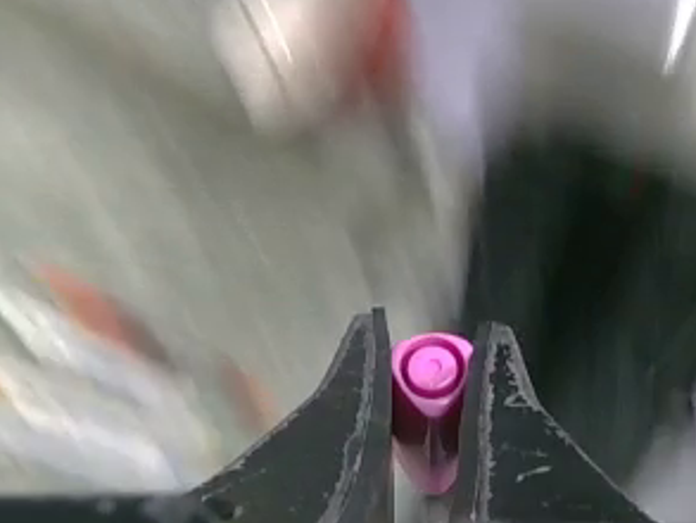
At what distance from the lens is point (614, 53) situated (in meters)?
0.189

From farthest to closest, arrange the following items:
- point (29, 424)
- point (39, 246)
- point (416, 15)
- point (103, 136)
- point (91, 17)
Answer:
1. point (416, 15)
2. point (91, 17)
3. point (103, 136)
4. point (39, 246)
5. point (29, 424)

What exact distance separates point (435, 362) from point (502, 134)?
0.285 ft

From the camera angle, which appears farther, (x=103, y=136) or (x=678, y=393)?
(x=103, y=136)

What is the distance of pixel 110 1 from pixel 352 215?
19.2 centimetres

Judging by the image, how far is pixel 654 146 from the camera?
187 millimetres

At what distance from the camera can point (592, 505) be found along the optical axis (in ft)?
0.256

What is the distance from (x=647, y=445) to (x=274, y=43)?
414mm

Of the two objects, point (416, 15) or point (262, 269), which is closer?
point (262, 269)

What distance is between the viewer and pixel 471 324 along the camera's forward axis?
0.206m

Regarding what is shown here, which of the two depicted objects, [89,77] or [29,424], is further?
[89,77]

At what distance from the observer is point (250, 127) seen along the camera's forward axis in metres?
0.587

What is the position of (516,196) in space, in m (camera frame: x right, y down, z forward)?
(0.036, -0.014, 0.195)

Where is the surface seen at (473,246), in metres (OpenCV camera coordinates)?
(0.028, -0.003, 0.204)

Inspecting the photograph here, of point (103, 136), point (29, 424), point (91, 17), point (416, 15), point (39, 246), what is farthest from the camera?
point (416, 15)

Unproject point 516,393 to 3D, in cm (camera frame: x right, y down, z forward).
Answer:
(2.0, 1.5, 10.9)

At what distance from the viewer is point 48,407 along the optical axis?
39.7 cm

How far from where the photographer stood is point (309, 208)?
1.914ft

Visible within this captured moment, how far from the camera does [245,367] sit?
0.476 m

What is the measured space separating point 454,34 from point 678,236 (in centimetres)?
61.5

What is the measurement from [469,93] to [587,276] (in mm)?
600

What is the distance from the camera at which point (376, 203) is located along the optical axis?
60.4cm

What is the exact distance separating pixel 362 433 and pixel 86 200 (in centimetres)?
39.7
